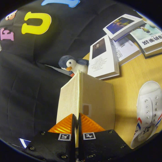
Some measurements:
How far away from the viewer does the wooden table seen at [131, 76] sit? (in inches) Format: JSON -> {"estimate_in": 9.1}
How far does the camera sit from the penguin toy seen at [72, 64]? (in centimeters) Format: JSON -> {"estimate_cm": 40.1}
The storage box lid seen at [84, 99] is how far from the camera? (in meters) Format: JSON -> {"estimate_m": 0.169}
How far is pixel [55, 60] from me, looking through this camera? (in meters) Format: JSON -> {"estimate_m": 0.859}
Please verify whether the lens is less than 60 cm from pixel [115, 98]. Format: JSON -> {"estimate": true}
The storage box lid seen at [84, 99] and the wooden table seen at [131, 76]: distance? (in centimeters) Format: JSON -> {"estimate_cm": 20.8}
